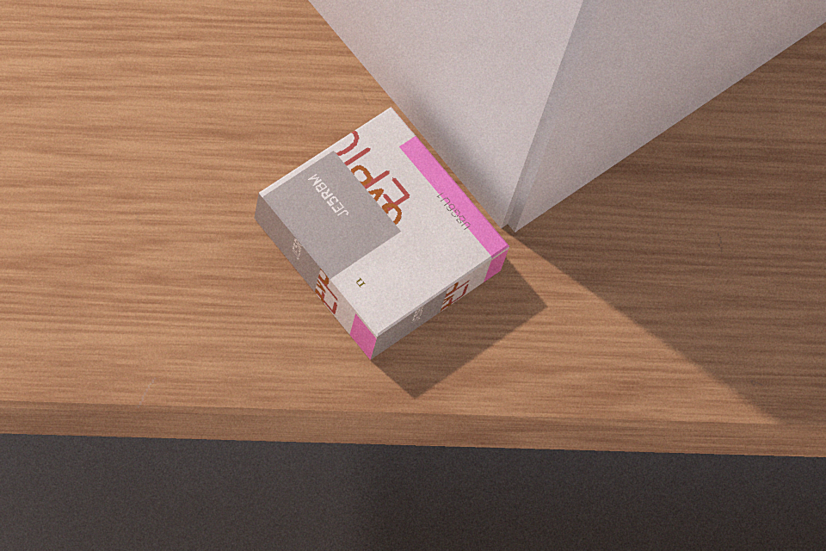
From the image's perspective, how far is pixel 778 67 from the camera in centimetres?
120.5

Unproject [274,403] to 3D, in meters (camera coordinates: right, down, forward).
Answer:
(-0.052, 0.048, 1.115)

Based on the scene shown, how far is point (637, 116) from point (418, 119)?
0.286ft

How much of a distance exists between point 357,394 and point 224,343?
0.054m

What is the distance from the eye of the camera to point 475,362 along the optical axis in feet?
3.715

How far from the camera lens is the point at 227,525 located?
192.5cm

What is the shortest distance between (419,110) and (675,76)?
102 mm

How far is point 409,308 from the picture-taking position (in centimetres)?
111.2

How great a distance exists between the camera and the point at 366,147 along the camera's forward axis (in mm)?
1138

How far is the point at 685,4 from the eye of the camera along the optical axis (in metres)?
1.064

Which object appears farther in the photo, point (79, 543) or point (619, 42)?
point (79, 543)

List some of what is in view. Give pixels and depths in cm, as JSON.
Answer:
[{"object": "box", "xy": [380, 232], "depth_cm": 112.4}]

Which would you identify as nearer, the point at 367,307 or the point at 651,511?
the point at 367,307

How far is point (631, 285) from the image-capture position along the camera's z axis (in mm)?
1155

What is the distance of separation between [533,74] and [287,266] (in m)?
0.139

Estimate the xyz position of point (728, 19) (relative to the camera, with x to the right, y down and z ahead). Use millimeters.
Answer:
(119, -96, 1117)

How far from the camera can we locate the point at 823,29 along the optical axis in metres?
1.215
